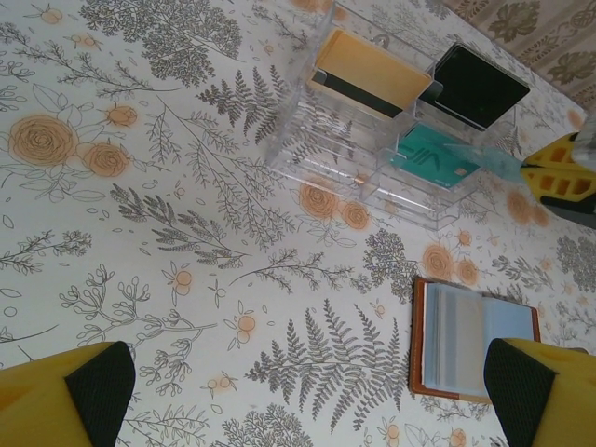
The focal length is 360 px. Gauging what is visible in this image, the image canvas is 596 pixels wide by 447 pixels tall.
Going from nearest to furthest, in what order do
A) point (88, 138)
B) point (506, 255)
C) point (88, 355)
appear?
1. point (88, 355)
2. point (88, 138)
3. point (506, 255)

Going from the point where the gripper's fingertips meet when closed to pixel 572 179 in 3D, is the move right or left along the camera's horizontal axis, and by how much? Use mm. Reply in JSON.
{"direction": "right", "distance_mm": 168}

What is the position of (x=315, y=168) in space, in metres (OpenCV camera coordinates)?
(0.013, -0.053, 0.342)

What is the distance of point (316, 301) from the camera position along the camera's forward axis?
0.30 metres

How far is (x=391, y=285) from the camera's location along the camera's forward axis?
0.34 meters

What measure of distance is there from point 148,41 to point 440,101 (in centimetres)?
26.1

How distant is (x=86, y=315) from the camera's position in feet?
0.76

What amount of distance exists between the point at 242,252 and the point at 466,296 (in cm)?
22.6

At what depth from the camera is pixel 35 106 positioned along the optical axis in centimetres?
25.4

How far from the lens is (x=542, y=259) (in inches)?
17.83

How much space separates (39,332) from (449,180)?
0.36 meters

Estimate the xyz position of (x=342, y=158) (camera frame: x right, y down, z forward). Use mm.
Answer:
(41, -65, 359)

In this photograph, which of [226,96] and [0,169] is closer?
[0,169]

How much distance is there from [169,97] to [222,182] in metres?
0.08

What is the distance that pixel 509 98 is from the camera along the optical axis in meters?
0.32

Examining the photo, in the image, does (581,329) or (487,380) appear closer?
(487,380)

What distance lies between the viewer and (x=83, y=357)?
8.1 cm

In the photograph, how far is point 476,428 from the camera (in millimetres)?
337

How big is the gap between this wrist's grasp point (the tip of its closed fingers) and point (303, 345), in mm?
205

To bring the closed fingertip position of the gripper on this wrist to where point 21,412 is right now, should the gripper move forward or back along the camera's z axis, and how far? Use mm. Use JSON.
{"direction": "back", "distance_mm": 33}

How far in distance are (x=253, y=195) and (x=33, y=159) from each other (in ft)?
0.51

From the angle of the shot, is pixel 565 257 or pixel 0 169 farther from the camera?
pixel 565 257

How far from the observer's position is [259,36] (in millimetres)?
359

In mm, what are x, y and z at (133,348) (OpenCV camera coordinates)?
(-111, 83, 239)

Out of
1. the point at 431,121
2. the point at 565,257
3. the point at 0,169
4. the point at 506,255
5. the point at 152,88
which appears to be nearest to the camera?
the point at 0,169

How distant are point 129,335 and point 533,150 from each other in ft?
1.82

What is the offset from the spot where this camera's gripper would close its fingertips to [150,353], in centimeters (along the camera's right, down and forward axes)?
(-10.3, 5.3, 14.9)
